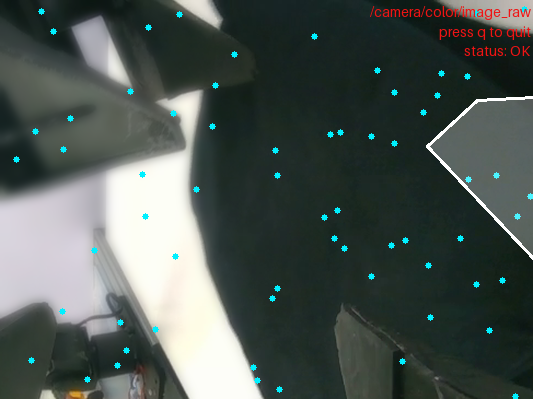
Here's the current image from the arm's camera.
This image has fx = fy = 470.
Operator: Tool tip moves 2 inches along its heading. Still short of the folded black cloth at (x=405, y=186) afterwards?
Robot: Yes
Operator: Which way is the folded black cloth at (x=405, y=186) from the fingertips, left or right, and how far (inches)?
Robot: 3.7 inches right
